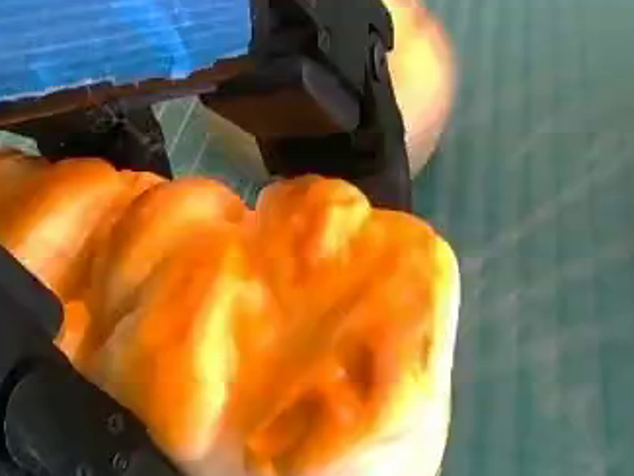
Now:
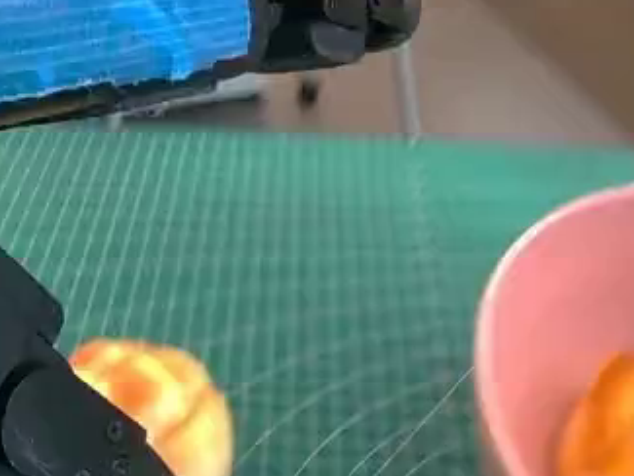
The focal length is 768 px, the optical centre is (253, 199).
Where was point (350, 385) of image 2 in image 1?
[590, 68]
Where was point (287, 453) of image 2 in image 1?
[511, 122]
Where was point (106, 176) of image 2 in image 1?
out of view
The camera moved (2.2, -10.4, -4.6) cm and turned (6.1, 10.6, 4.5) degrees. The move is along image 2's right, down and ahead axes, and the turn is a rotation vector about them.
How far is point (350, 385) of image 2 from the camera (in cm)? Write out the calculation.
Match in image 1: (590, 68)
Lens distortion: small
With the camera's turn undone = (590, 68) rotated by (-6.1, -10.6, -4.5) degrees = (421, 138)
Shift in y = 138 - 385 = -247 px
Pixels from centre = 138 - 199 = -61 px
Depth = (focal length * move down - pixels from centre * move ahead) / shift = (768 * (-10.4) - (-61) * (-4.6)) / (-247) = (-7987.2 - 280.6) / (-247) = -8267.8 / (-247) = 33.5 cm
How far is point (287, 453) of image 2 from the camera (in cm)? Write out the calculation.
Match in image 1: (511, 122)
Lens distortion: small
With the camera's turn undone = (511, 122) rotated by (-6.1, -10.6, -4.5) degrees = (356, 192)
Shift in y = 192 - 453 = -261 px
Pixels from centre = 192 - 199 = -7 px
Depth = (focal length * move down - pixels from centre * move ahead) / shift = (768 * (-10.4) - (-7) * (-4.6)) / (-261) = (-7987.2 - 32.2) / (-261) = -8019.4 / (-261) = 30.7 cm
